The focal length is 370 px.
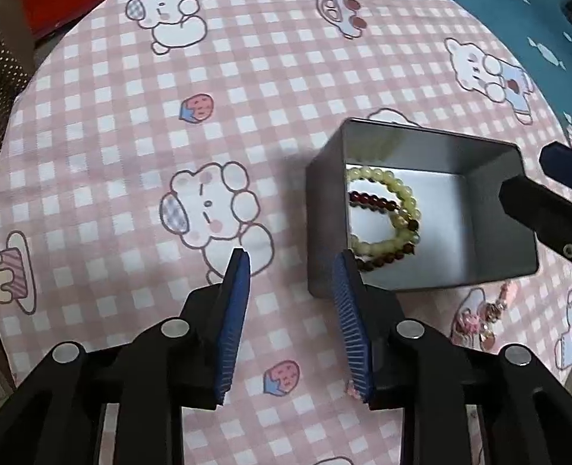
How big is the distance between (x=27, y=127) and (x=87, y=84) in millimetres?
56

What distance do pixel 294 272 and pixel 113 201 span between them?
4.90 inches

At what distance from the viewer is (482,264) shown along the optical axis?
0.853ft

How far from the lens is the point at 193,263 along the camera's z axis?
220 millimetres

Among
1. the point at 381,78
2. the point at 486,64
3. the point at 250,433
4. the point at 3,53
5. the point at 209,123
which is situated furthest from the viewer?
the point at 3,53

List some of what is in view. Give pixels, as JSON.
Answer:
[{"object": "pale yellow-green bead bracelet", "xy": [389, 208]}]

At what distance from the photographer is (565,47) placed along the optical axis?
2.839 ft

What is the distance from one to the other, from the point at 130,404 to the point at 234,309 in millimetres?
46

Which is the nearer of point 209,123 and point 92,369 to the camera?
point 92,369

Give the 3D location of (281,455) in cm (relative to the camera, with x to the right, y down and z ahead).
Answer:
(-0.4, 14.9, 20.8)

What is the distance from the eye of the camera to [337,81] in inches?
10.61

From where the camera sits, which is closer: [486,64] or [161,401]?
[161,401]

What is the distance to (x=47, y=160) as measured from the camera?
8.12 inches

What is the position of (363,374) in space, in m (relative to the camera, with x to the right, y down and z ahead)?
(0.018, 0.034, 0.080)

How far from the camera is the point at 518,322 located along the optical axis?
0.268 metres

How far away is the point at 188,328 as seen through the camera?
0.276ft

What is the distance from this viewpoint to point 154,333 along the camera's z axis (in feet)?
0.267

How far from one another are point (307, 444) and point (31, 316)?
0.193 m
